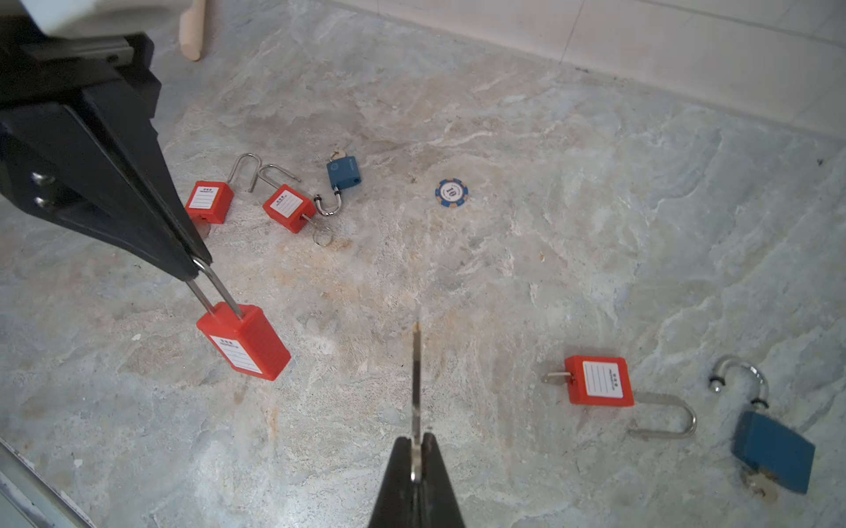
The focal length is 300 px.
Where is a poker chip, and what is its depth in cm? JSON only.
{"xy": [450, 193], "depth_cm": 36.3}
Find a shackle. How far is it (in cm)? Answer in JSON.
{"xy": [727, 361], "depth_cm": 27.4}
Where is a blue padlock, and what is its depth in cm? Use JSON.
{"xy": [759, 430], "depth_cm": 24.7}
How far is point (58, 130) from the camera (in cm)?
11.1
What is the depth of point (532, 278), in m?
0.321
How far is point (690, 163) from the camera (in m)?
0.368
